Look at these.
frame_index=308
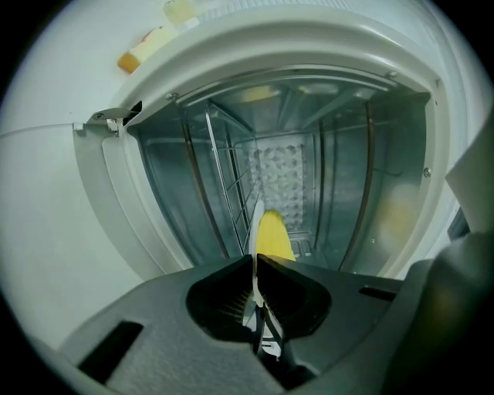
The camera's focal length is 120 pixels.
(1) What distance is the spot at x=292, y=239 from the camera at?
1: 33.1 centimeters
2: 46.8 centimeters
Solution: 1: 33.1 centimeters
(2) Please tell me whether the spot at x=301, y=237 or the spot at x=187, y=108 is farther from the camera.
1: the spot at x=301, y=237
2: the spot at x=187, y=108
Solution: 1: the spot at x=301, y=237
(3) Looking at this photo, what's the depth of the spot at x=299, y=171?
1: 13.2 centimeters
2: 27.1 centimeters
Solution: 2: 27.1 centimeters
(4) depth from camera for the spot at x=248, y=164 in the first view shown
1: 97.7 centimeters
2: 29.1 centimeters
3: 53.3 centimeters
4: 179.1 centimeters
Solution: 2: 29.1 centimeters
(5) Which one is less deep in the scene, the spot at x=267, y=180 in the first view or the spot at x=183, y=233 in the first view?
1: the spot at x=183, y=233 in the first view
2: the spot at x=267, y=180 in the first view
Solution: 1: the spot at x=183, y=233 in the first view
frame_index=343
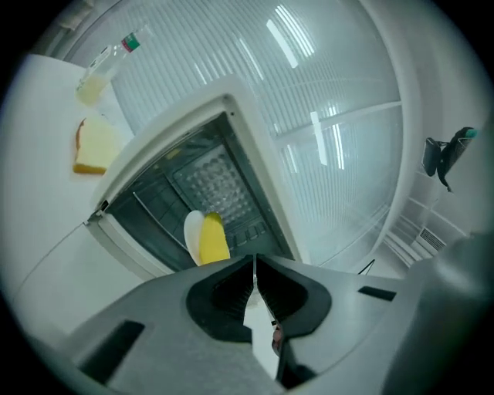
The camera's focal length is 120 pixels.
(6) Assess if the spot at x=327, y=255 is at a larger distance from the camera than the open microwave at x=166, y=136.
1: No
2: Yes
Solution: 2: Yes
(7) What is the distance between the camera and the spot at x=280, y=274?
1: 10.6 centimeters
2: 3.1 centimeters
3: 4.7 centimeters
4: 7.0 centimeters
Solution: 4: 7.0 centimeters
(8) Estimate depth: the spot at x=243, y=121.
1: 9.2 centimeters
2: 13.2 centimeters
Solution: 1: 9.2 centimeters
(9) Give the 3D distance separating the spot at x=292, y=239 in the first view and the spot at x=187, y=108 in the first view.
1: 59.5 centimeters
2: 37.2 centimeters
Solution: 2: 37.2 centimeters
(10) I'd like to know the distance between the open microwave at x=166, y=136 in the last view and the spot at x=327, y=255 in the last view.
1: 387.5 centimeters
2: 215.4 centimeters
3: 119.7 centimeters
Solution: 3: 119.7 centimeters
